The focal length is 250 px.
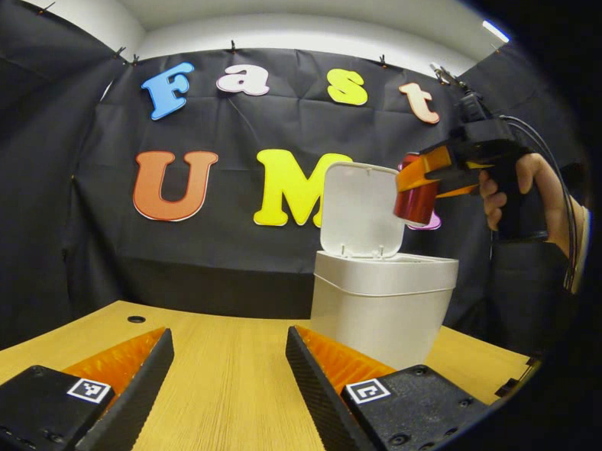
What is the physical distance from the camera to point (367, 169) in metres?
0.431

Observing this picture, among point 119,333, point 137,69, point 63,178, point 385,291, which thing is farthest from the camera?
point 137,69

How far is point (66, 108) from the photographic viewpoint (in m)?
0.467

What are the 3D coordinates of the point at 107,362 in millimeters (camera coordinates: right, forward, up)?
(-84, 69, -76)

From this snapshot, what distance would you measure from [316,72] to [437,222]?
2.784ft

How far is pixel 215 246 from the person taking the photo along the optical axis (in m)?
0.697

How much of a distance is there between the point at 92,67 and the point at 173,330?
1193mm

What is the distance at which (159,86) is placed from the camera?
729 mm

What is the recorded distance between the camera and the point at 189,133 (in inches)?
29.01

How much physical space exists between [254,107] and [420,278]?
2.729 ft

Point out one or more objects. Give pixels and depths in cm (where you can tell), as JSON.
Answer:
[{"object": "red pop can", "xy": [417, 198]}, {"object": "white desktop garbage bin", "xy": [382, 309], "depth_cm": 25.8}, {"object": "wooden worktop", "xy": [223, 392], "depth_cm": 28.2}]

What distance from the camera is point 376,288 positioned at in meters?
0.255

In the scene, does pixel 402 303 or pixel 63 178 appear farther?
pixel 63 178

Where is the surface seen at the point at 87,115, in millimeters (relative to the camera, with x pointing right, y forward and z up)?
(-776, 578, 513)

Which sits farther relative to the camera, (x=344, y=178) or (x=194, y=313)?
(x=194, y=313)

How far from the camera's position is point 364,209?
43.7 centimetres

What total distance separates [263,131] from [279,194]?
267 mm

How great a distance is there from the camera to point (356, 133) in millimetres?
866
